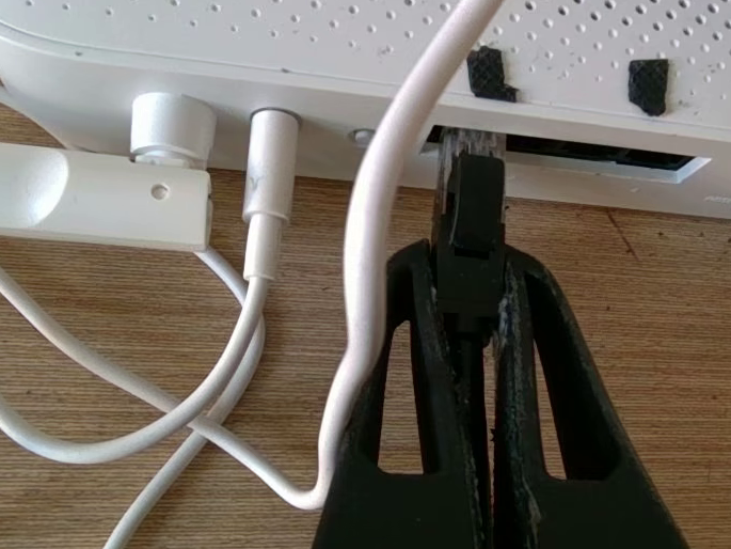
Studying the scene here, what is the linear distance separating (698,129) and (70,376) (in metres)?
0.15

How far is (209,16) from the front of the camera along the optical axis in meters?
0.14

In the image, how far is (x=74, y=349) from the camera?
14.9 centimetres

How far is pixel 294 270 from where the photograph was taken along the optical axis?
17.2 cm

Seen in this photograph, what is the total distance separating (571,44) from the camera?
15.4 centimetres

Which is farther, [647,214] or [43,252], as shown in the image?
[647,214]

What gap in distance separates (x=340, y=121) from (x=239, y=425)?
0.07m

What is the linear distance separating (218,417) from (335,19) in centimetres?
8.9

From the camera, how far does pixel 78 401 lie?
15.4 cm

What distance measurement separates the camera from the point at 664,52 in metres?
0.16

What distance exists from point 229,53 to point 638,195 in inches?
4.35

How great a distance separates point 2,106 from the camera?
6.74 inches

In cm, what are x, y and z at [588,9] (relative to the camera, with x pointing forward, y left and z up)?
(15.8, -5.1, 6.1)

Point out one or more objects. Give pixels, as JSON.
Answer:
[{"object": "ethernet cable", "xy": [471, 213]}]

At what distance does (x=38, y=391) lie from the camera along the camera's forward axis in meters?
0.15

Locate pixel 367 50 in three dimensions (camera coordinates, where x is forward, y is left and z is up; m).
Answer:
(0.144, -0.001, 0.046)
